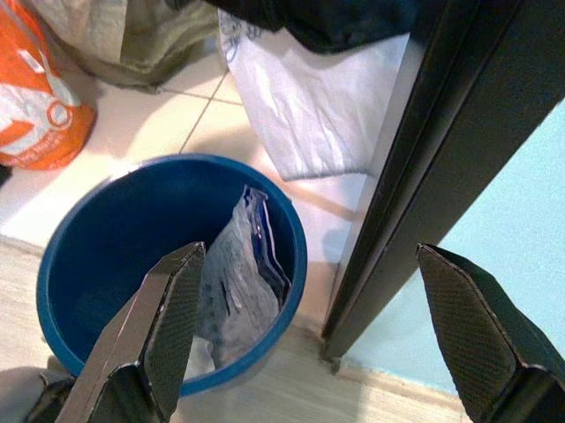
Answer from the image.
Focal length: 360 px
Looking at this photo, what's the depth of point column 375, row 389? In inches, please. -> About 23.1 in.
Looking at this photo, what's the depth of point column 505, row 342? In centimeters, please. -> About 7.1 cm.
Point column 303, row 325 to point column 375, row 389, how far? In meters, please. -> About 0.156 m.
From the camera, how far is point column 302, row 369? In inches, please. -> About 24.1 in.
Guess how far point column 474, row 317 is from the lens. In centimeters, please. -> About 8.2 cm.
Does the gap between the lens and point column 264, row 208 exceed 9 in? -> Yes.
